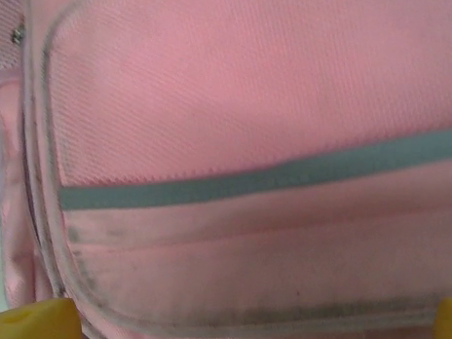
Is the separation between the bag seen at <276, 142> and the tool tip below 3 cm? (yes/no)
no

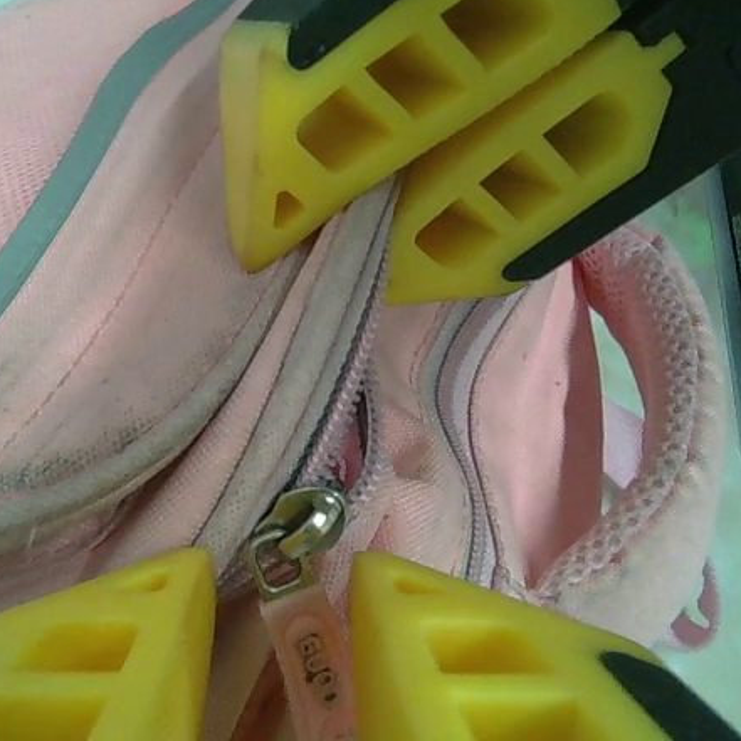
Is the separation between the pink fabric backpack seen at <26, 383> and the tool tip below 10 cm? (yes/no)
yes

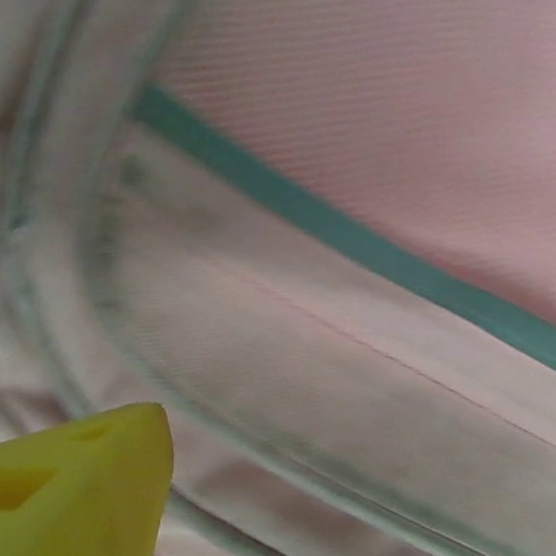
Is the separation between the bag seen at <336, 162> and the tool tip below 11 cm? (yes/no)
yes

